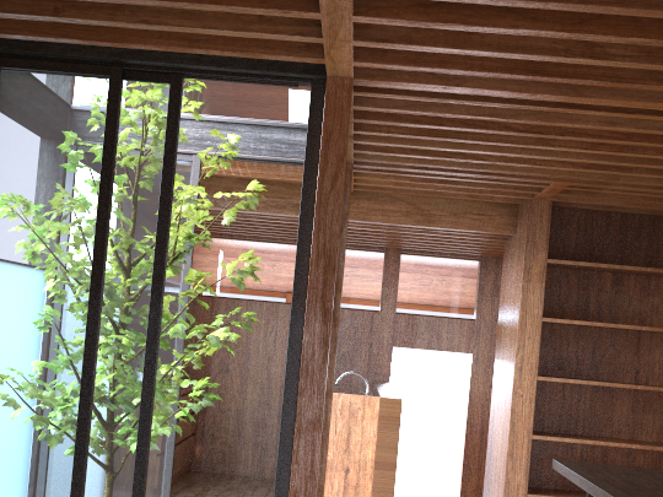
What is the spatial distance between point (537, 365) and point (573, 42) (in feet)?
12.0

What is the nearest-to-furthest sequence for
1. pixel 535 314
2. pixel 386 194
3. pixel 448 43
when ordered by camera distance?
pixel 448 43 < pixel 535 314 < pixel 386 194

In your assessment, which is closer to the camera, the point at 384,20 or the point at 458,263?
the point at 384,20

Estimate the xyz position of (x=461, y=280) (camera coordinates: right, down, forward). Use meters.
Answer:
(1.14, 0.28, 9.59)

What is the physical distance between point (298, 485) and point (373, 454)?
297cm

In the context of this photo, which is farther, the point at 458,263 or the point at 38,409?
the point at 458,263

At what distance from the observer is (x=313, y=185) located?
13.8 feet

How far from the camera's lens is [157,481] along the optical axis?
6162 millimetres

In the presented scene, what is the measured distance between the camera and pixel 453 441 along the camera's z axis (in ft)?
38.1

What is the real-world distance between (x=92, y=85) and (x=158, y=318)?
936mm

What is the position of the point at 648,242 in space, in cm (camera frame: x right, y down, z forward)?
(214, -4, 741)

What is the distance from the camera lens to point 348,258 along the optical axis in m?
9.62

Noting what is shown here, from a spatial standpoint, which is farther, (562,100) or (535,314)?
(535,314)

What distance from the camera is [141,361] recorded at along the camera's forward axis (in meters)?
4.19

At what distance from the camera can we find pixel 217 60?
419cm

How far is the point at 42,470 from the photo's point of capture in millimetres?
4121

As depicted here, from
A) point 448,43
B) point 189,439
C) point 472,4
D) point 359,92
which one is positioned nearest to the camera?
point 472,4

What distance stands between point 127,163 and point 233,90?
2.17m

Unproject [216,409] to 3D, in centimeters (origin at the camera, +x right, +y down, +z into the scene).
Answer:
(-101, 141, 948)

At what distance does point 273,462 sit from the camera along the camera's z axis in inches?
372

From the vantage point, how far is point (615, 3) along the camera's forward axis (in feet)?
10.1

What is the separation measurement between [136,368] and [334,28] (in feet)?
5.07

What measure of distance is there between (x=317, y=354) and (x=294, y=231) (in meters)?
4.81
